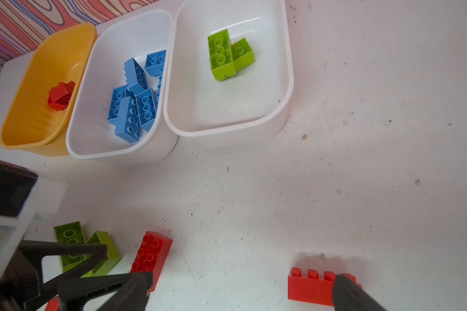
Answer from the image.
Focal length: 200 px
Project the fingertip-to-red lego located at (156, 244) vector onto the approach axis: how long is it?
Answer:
128 millimeters forward.
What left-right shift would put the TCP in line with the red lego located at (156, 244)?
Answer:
Estimate: 101 millimeters left.
